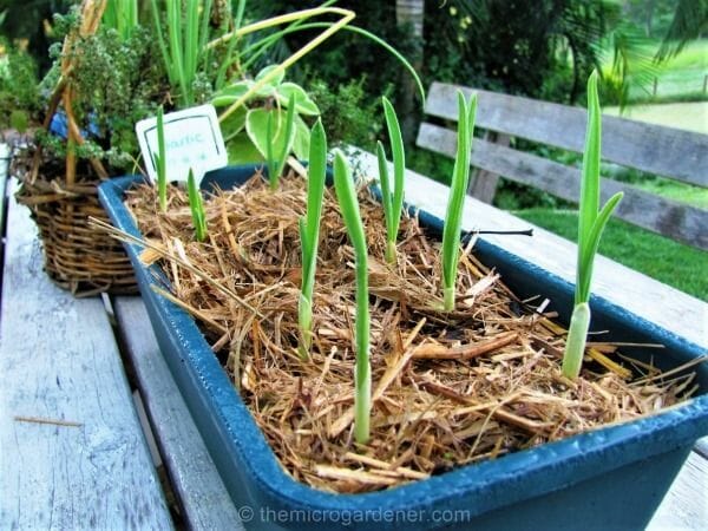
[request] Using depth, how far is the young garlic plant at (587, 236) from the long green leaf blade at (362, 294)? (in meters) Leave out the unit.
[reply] 0.132
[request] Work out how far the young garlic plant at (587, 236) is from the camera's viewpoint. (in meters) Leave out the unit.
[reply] 0.570
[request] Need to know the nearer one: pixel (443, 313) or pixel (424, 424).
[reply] pixel (424, 424)
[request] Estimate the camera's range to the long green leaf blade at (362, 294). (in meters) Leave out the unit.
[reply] 0.521
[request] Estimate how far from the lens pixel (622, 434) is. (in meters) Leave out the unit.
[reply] 0.502
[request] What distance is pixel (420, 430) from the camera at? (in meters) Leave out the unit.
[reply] 0.542
